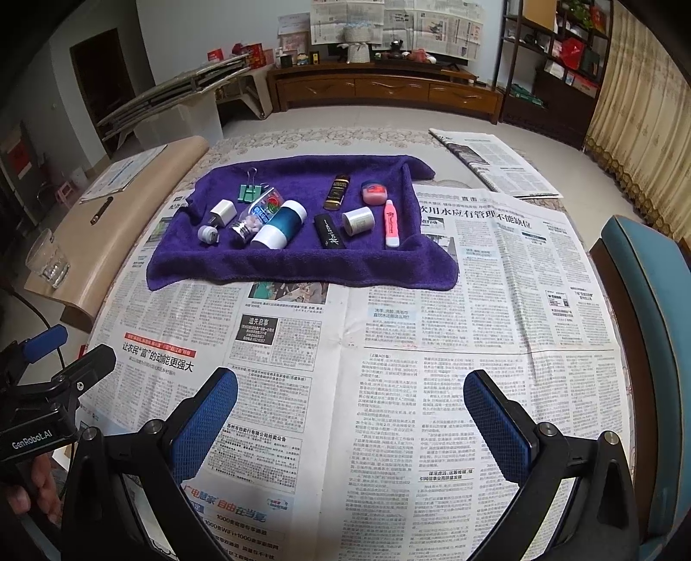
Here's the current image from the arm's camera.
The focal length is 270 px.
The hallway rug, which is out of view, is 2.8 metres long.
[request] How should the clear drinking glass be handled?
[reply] Grip it gently and keep it upright, since it could crack or tip over.
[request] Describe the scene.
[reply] A gripper with blue pads reaches over a table covered in newspapers, where small items such as bottles and a pink highlighter rest on a purple towel. Behind it is a living room with a long wooden cabinet, a shelf and a beige curtain.
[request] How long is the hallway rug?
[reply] 2.8 metres
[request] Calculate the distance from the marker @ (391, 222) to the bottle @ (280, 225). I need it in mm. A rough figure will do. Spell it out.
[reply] One hundred thirty-one millimetres.
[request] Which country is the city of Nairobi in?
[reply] Nairobi is in Kenya.
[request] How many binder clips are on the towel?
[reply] One binder clip
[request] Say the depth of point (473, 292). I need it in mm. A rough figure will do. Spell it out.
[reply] Two hundred seventy-five millimetres.
